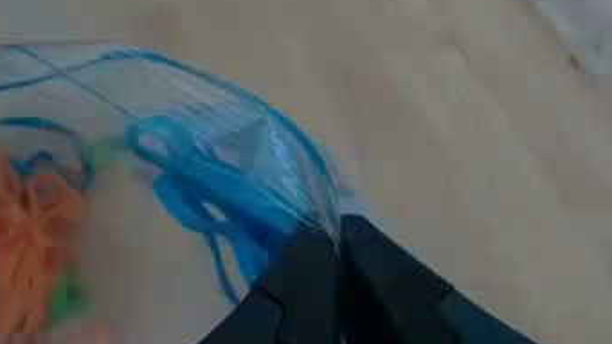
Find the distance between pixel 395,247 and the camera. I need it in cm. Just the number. 8.9
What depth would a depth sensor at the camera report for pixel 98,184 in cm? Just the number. 32.8
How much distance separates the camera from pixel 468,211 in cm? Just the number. 31.7
